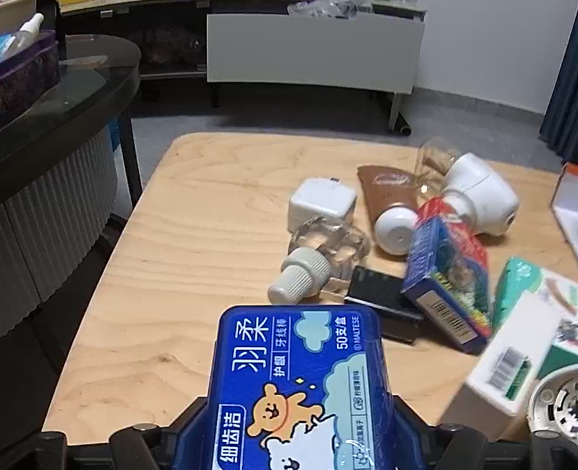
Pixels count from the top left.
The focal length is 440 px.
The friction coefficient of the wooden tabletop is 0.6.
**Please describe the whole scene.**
A gripper holds a blue box with cartoon animals and Chinese writing in front of a light wooden table. On the table are a white charger-like cube, a clear bottle with a pale cap, a brown tube, a black item and several small boxes. A dark round table stands on the left, and a grey panel and a pale wall are in the background.

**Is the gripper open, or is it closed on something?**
Closed around a blue box

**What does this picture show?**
It shows a gripper holding a blue cartoon-decorated box near a wooden table scattered with small household items.

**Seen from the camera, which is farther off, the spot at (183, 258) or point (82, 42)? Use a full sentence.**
Of the pair the spot at (183, 258) and point (82, 42), the one farther out is point (82, 42).

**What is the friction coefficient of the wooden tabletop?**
The wooden tabletop's friction coefficient is 0.6.

